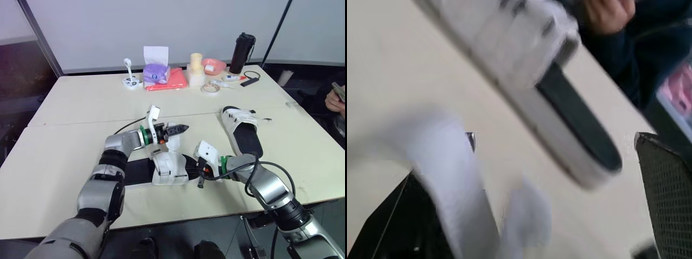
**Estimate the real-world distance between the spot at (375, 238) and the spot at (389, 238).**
0.1 inches

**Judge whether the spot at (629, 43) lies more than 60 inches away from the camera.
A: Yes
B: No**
B: No

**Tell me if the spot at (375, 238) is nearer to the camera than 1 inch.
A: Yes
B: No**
B: No

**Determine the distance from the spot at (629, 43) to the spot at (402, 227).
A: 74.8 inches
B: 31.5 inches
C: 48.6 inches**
B: 31.5 inches

